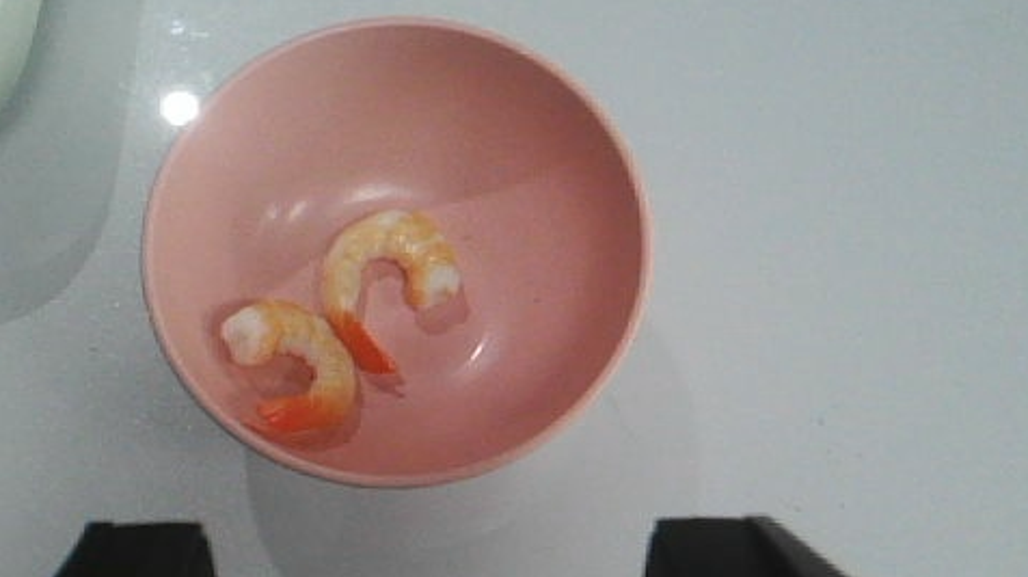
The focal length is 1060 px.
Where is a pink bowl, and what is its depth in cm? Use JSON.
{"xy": [381, 113], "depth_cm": 32.6}
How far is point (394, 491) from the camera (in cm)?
32.3
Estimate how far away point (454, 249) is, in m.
0.333
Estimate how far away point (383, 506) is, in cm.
32.2
